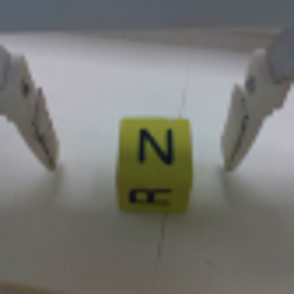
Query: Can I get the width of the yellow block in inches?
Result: 1.2 inches
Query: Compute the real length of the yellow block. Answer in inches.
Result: 1.7 inches
